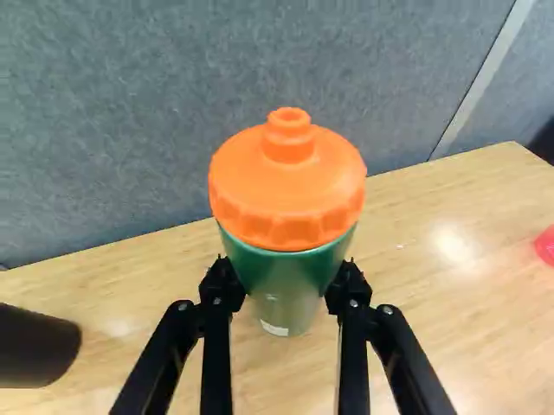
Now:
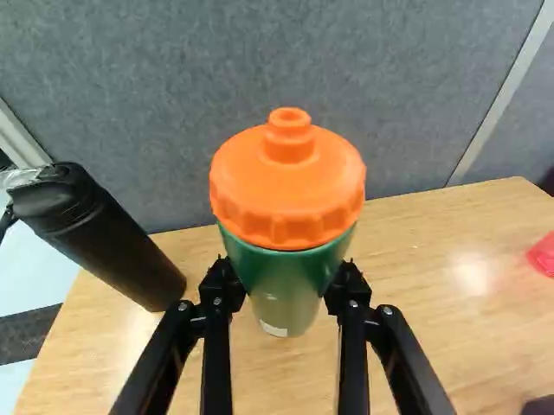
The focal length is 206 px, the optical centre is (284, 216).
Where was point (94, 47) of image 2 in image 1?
out of view
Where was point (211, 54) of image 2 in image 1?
out of view
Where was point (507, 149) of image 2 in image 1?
[503, 108]
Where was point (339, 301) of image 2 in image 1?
on the gripper
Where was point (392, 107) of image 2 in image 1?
[367, 45]
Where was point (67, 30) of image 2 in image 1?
out of view
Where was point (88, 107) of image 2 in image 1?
out of view
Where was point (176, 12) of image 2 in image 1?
out of view
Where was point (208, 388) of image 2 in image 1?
on the gripper
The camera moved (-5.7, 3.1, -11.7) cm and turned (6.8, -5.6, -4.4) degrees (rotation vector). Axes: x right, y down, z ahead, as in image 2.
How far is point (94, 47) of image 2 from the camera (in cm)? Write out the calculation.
Same point in image 1: out of view, so can't triangulate
Depth by eye ≈ 25.2 cm
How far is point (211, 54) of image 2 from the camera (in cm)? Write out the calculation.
Same point in image 1: out of view, so can't triangulate
Depth by eye ≈ 28.0 cm
